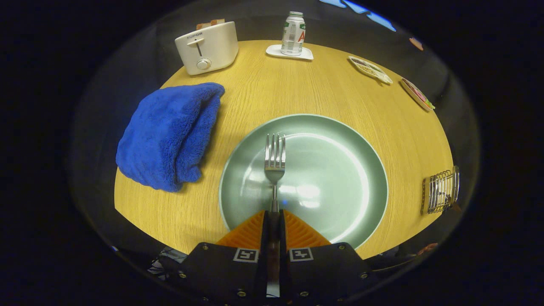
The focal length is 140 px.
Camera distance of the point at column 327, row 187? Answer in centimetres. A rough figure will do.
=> About 16 centimeters
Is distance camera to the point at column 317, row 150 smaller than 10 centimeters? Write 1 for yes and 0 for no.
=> 0
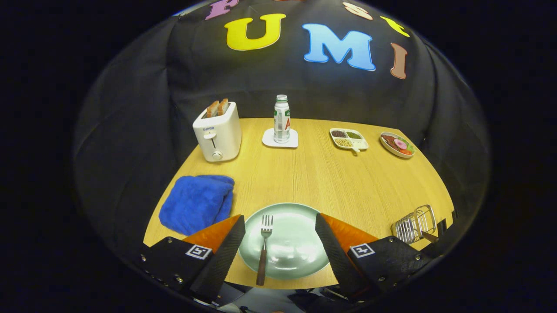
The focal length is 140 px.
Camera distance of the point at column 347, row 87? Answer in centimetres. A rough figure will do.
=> About 56 centimeters
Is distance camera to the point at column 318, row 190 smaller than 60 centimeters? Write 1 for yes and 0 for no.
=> 1
